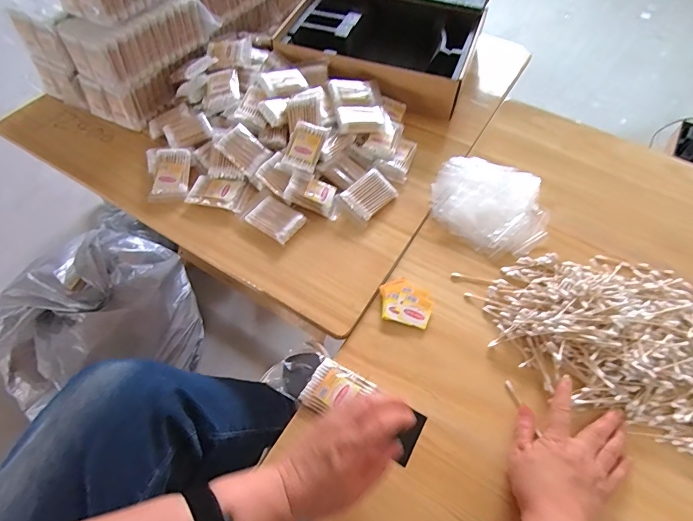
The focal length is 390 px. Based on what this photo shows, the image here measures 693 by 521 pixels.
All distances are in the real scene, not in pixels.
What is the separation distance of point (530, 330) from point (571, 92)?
164.8 cm

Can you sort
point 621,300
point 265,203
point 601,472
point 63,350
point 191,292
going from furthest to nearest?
1. point 191,292
2. point 63,350
3. point 265,203
4. point 621,300
5. point 601,472

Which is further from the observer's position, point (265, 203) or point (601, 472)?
point (265, 203)

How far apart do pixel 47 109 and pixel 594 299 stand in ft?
3.162

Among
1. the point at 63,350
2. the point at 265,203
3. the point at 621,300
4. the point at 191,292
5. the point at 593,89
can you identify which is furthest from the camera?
the point at 593,89

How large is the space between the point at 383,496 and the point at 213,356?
0.721 m

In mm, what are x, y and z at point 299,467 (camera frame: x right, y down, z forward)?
(-43, 190, 356)

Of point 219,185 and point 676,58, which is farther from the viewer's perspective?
point 676,58

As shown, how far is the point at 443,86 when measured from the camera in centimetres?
67.7

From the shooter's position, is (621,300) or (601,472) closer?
(601,472)

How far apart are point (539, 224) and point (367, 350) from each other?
1.096 ft

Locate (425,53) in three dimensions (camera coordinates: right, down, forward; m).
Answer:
(0.171, -0.449, 0.841)

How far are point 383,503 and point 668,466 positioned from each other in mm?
328

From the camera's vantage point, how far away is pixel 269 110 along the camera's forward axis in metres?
0.652

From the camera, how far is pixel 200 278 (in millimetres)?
1136

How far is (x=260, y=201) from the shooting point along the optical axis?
61.7 centimetres

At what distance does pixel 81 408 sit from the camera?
0.360 m

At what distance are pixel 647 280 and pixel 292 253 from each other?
499 millimetres

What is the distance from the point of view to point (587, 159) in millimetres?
693

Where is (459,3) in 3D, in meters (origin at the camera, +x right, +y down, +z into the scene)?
(0.229, -0.522, 0.789)

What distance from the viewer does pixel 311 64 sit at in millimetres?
723

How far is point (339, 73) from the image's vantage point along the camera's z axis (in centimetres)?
73.2

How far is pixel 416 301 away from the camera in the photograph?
1.731ft
